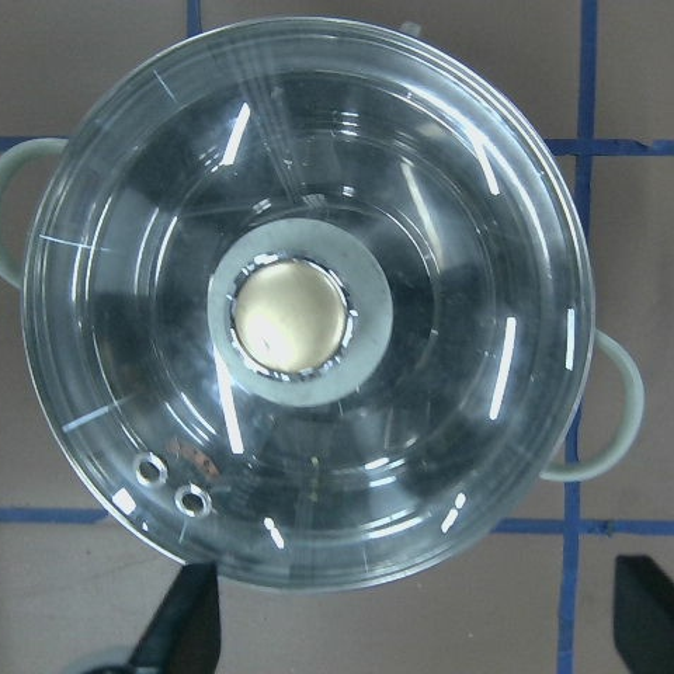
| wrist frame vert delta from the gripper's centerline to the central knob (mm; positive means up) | +59 |
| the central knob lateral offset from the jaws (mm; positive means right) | -36 |
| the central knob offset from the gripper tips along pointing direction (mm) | 65 |
